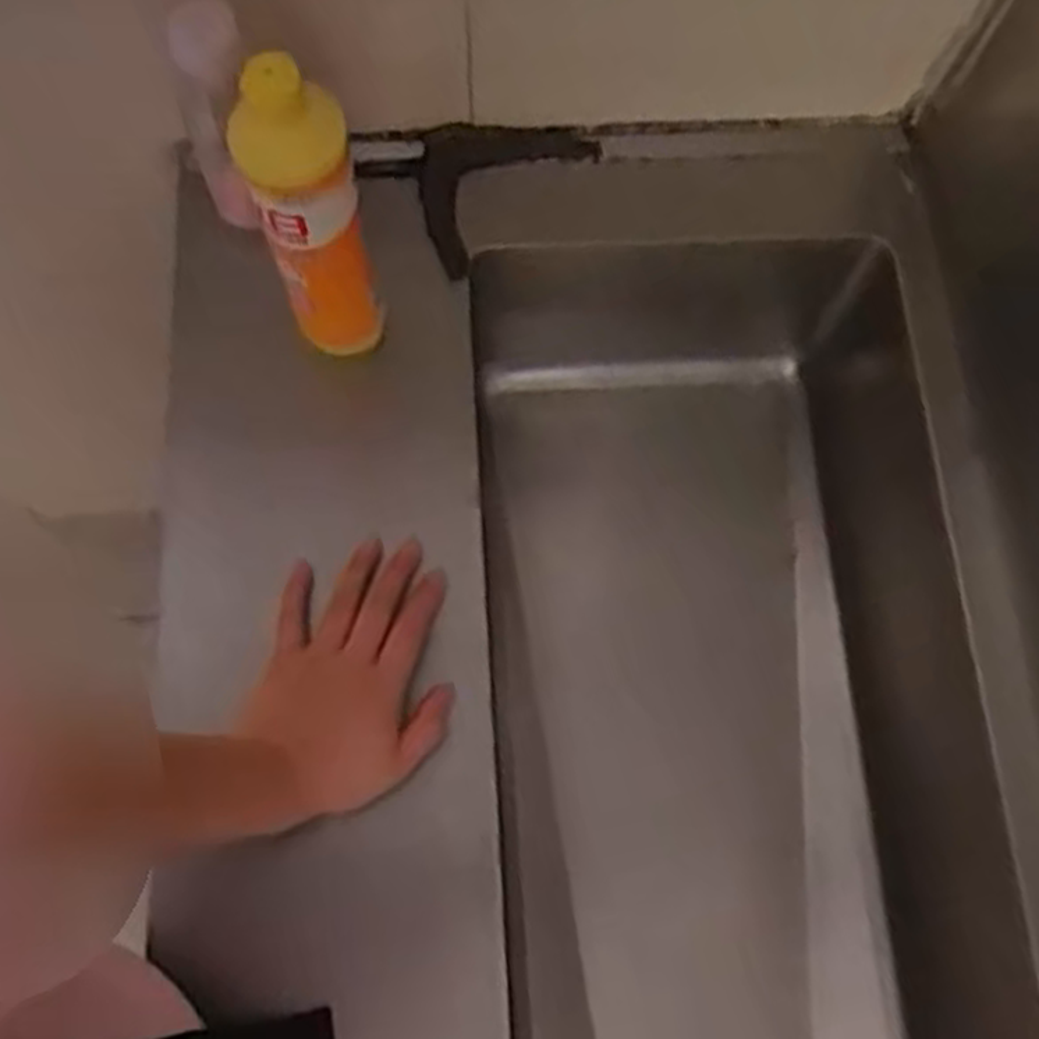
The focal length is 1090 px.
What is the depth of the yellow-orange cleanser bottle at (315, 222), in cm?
62.1
